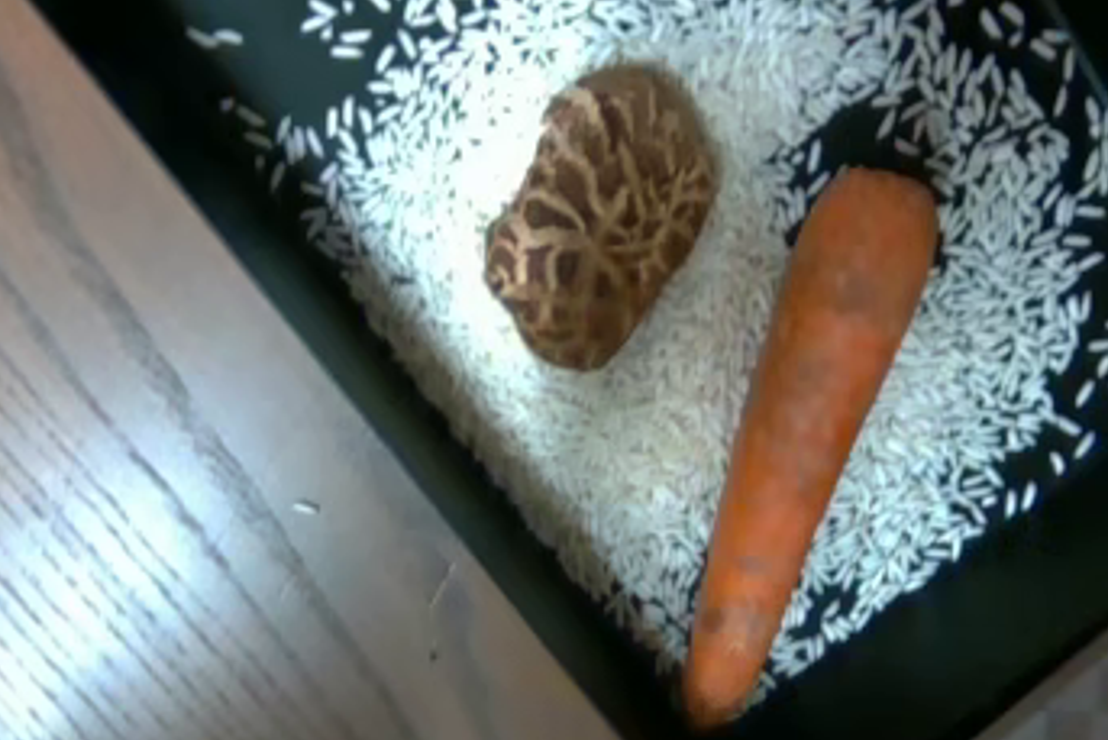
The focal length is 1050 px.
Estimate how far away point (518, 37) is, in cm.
23.6
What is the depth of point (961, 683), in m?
0.254
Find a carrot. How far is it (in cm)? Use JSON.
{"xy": [870, 227], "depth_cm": 22.0}
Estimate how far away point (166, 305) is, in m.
0.249
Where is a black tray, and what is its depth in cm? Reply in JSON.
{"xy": [880, 712], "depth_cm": 26.0}
